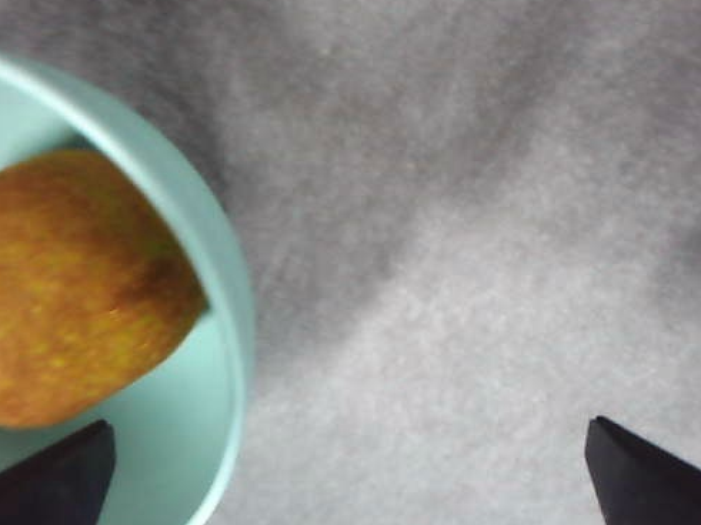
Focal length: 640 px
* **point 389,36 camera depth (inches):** 5.7
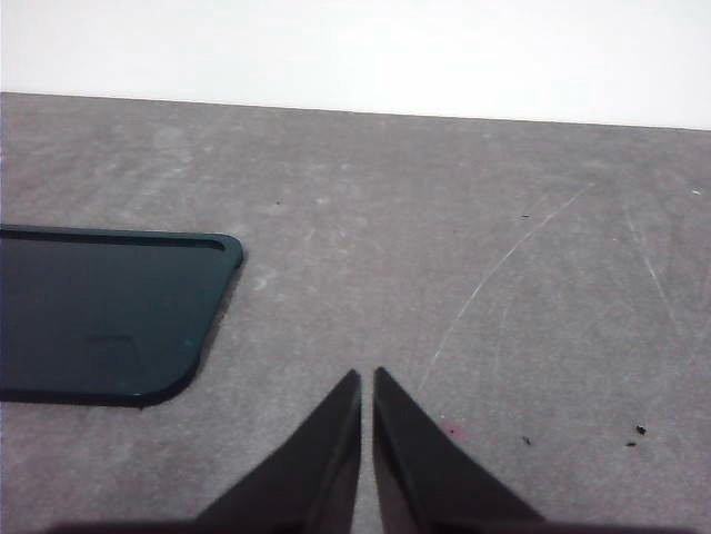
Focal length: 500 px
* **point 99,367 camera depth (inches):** 10.8
